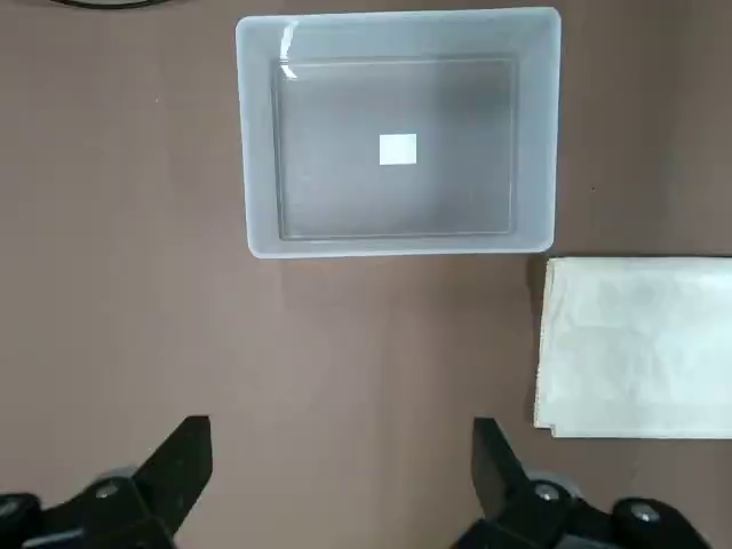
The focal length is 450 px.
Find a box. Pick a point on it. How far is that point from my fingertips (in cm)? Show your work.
Where the fingertips would meet: pixel (344, 424), depth ≈ 15.6 cm
Box: pixel (260, 150), depth ≈ 49.7 cm
Ahead = object depth - fingertip depth = 49.7 - 15.6 = 34.1 cm
Right of the fingertips ≈ -11.3 cm
Down from the fingertips ≈ -19.7 cm
Distance = √(ahead² + right² + down²) = √(34.1² + (-11.3)² + (-19.7)²) = 41.0 cm
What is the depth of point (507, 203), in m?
0.562
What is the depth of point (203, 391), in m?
0.600
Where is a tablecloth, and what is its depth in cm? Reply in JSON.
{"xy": [635, 344], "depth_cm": 56.8}
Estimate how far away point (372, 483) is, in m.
0.615
